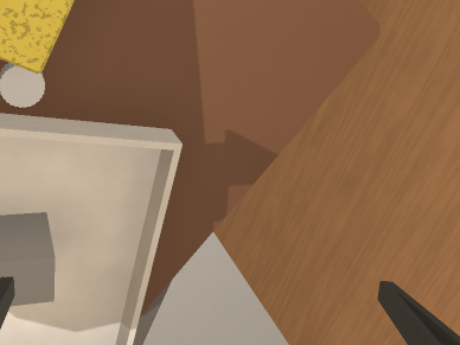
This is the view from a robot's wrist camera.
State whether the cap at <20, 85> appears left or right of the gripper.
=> left
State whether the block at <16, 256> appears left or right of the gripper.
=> left
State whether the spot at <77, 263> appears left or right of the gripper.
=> left
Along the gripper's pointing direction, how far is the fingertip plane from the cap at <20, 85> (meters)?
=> approximately 0.217 m
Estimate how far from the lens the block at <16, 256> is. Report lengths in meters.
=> approximately 0.327 m
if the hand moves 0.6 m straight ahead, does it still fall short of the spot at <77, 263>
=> nope
